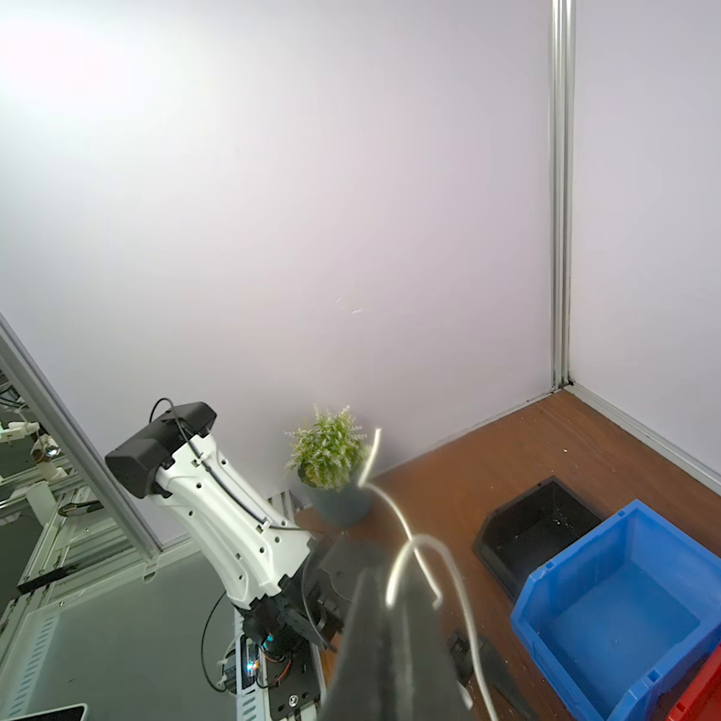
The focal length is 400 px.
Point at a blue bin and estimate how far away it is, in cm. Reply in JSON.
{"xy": [628, 607], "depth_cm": 58.7}
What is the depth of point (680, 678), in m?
0.48
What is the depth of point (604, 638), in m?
0.56
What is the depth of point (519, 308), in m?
0.89
